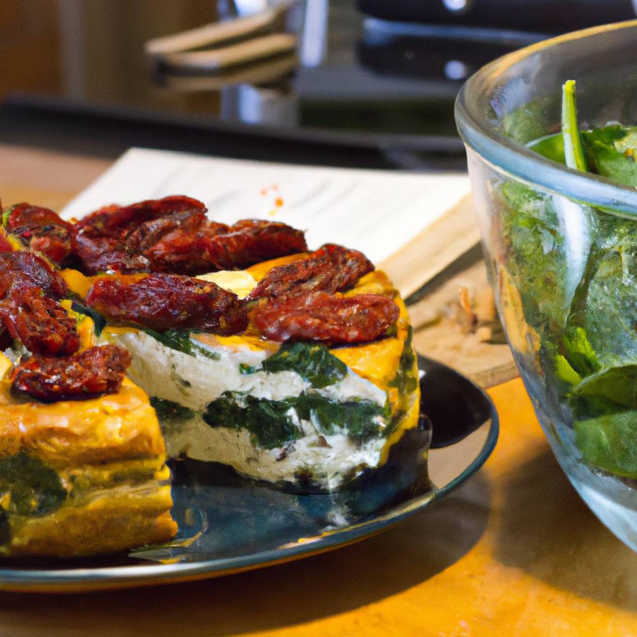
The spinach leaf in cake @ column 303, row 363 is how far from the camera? ~464 mm.
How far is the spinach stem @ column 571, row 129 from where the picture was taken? ~452 mm.
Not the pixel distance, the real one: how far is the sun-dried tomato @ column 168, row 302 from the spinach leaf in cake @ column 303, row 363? ~45 mm.
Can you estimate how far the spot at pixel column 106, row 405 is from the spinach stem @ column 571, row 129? ~154 mm.
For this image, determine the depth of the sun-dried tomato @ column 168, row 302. ~470 mm.
